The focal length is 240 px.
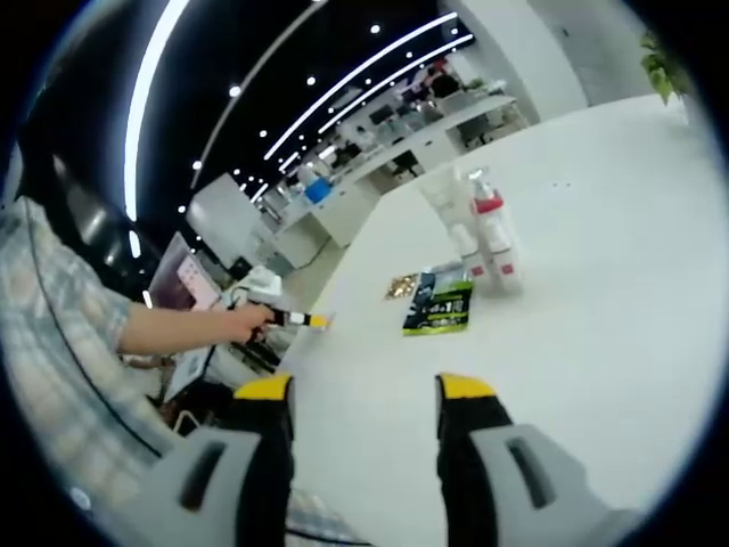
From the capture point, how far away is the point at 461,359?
0.887 feet

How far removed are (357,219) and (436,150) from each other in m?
1.287

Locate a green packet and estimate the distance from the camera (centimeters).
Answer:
(440, 305), 36.2 centimeters

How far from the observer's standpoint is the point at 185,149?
2.489 metres

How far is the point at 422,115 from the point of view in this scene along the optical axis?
3.329 metres

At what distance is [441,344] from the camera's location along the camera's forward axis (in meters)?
0.310

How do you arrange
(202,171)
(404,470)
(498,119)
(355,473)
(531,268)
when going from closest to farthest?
(404,470) < (355,473) < (531,268) < (498,119) < (202,171)

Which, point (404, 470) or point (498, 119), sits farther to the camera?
point (498, 119)

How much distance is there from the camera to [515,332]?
0.800ft

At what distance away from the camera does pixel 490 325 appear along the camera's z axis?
27.8 centimetres

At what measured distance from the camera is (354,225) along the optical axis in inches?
115.91

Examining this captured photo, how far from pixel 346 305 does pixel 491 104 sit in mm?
2496

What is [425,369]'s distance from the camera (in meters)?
0.295

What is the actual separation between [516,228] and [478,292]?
15.9 centimetres

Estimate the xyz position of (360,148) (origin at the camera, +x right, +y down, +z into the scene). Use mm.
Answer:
(-104, -2921, 5173)

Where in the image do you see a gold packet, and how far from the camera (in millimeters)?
[400, 288], 476 millimeters

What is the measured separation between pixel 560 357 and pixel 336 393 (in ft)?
1.093

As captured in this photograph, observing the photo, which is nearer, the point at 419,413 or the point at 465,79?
the point at 419,413

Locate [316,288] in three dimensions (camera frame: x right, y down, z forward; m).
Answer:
(-0.597, 0.217, 2.881)
